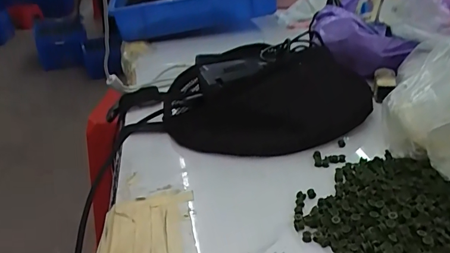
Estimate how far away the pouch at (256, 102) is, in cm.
48.2
